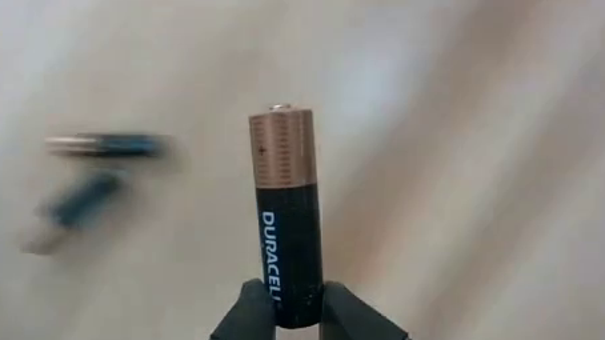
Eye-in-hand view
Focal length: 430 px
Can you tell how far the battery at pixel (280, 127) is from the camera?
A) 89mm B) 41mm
A) 89mm
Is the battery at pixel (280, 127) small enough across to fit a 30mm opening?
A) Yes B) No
A) Yes
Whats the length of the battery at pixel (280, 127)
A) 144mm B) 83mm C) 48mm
C) 48mm
